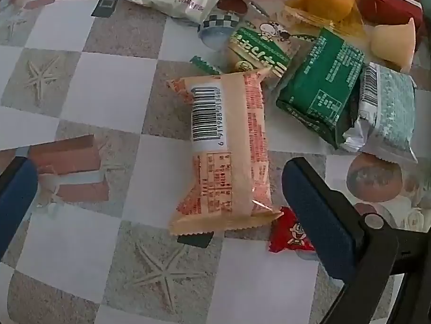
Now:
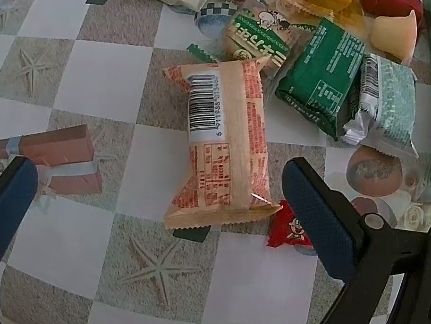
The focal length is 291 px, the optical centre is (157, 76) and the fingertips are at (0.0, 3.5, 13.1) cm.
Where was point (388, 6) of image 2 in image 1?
[387, 15]
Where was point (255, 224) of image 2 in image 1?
[257, 230]
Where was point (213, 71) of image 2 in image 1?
[215, 83]
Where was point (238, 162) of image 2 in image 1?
[239, 170]
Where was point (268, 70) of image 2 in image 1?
[269, 81]
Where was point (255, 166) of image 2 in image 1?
[256, 174]
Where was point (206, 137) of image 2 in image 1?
[208, 146]
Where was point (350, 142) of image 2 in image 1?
[350, 150]
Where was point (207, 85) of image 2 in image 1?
[210, 97]
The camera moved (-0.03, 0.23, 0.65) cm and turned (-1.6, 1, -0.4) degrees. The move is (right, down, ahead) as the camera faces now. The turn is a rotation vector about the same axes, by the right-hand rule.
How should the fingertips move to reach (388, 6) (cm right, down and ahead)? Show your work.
Match in image 1: (387, 15)
Lens distortion: too large to triangulate
Estimated depth: about 19.1 cm
Right of the camera: about 20.3 cm
Down from the camera: about -6.1 cm
From the fingertips = (right, down, depth) - fingertips = (20.3, -6.1, 19.1) - (0.0, 3.5, 13.1) = (20.3, -9.6, 6.0) cm
Between the fingers? no
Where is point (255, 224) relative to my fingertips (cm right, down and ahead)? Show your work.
Match in image 1: (257, 230)
Lens distortion: too large to triangulate
Estimated depth: about 15.2 cm
Right of the camera: about 5.9 cm
Down from the camera: about 9.0 cm
From the fingertips = (right, down, depth) - fingertips = (5.9, 9.0, 15.2) - (0.0, 3.5, 13.1) = (5.9, 5.5, 2.1) cm
Between the fingers? no
